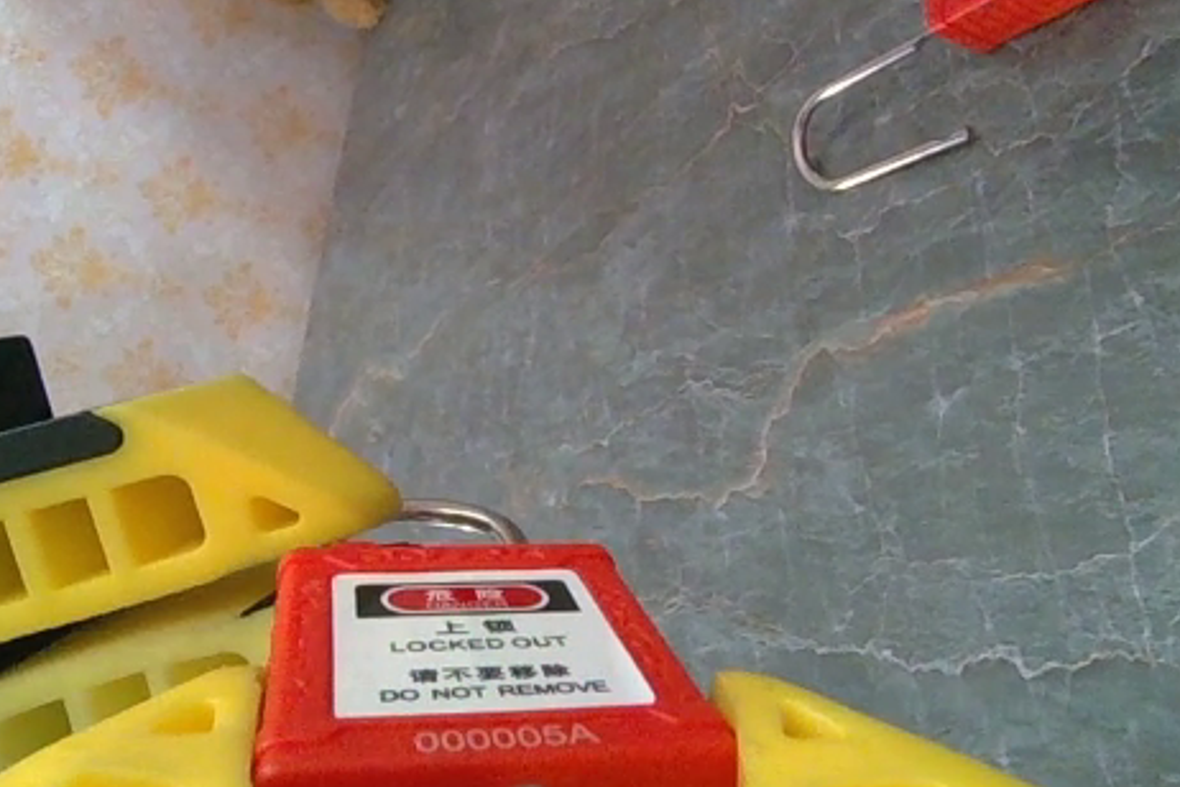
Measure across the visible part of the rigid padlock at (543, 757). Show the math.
Physical size ≈ 3.6 cm
Edge pixels: (256, 763), (736, 754)
Size in the image = √((736 − 256)² + (763 − 754)²) = 480 px
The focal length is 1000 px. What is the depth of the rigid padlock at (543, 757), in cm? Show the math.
Depth = focal length × physical size / size in the image = 1000 × 3.6 / 480 = 7.5 cm
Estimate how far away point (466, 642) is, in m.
0.088
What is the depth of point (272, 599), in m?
0.133
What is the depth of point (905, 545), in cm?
24.1
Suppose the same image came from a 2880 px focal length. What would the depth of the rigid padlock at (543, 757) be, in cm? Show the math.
Depth = focal length × physical size / size in the image = 2880 × 3.6 / 480 = 21.6 cm
